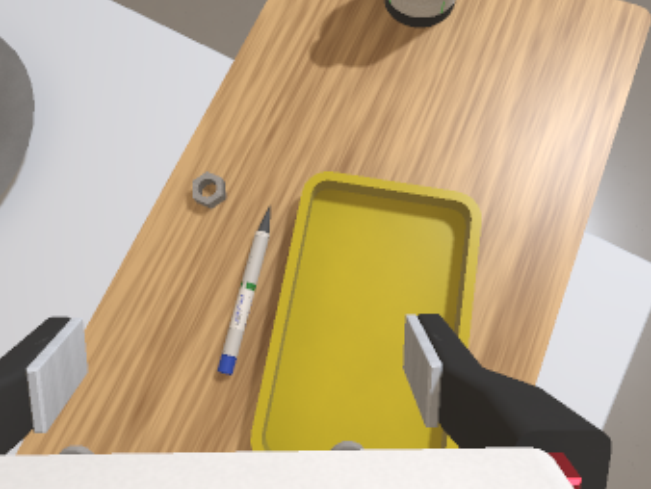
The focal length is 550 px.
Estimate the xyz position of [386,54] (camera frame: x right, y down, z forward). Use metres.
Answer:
(0.055, -0.174, 0.493)

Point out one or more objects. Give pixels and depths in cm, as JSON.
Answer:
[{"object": "tray", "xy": [361, 310], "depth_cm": 43.6}, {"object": "marker", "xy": [245, 297], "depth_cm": 43.2}, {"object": "nut", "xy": [203, 183], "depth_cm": 46.2}]

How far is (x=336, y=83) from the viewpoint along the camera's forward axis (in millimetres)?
488

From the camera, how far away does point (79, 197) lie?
47.2 cm

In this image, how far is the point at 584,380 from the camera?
1.388ft

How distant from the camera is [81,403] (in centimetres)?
42.9

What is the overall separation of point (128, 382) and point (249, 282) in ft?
0.40

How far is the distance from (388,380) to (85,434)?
23.4cm

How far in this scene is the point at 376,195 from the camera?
45.5 centimetres

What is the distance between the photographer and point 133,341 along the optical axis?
0.44 meters

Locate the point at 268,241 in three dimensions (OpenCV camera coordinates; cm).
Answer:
(-4.8, -0.3, 45.5)

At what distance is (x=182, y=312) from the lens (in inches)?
17.45

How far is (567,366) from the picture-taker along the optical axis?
426 millimetres
